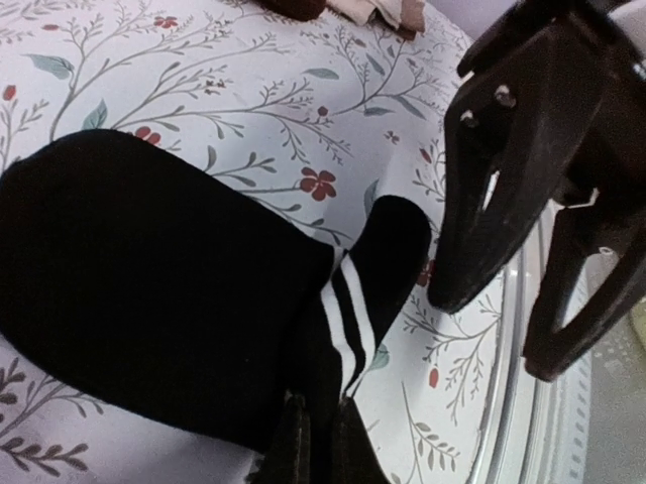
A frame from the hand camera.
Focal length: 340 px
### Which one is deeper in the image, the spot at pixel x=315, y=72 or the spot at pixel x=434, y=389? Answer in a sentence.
Seen from the camera, of the spot at pixel x=434, y=389 and the spot at pixel x=315, y=72 the further one is the spot at pixel x=315, y=72.

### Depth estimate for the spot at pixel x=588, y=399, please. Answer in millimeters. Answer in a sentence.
The camera is separated from the spot at pixel x=588, y=399 by 181 millimetres.

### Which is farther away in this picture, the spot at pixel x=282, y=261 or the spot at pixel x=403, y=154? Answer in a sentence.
From the camera's viewpoint, the farther of the spot at pixel x=282, y=261 and the spot at pixel x=403, y=154 is the spot at pixel x=403, y=154.

